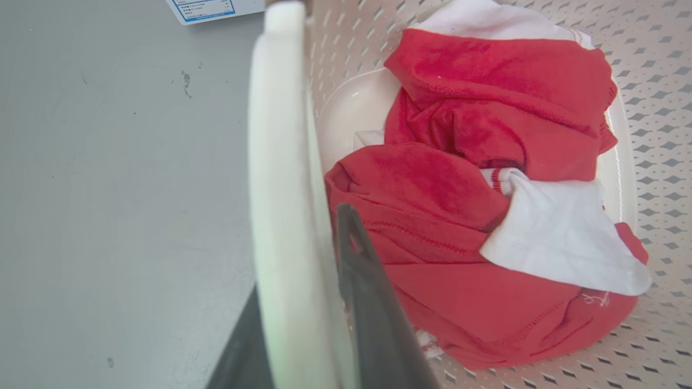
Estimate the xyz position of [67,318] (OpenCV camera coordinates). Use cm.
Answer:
(-39.0, 17.4, 41.0)

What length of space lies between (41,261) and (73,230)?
0.210 feet

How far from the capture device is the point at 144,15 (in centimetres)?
46.7

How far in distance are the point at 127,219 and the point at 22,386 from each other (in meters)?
0.273

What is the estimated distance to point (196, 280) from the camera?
43.2 cm

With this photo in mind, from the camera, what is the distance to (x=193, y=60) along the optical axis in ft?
1.537

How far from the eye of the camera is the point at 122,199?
1.431ft

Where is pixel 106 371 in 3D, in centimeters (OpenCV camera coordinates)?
(-33.0, 24.5, 40.6)

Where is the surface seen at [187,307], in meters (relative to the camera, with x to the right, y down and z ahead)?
(-0.221, 0.158, 0.427)

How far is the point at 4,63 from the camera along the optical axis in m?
0.441

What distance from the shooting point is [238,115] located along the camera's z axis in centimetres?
46.6

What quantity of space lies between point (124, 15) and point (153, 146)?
8.66 inches

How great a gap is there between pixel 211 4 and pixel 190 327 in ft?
1.480

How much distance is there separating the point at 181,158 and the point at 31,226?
0.238 meters

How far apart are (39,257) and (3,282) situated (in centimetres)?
6.6

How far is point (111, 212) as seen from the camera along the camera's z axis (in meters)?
0.433

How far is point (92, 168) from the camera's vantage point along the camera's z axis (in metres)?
0.437

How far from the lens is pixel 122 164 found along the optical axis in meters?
0.442
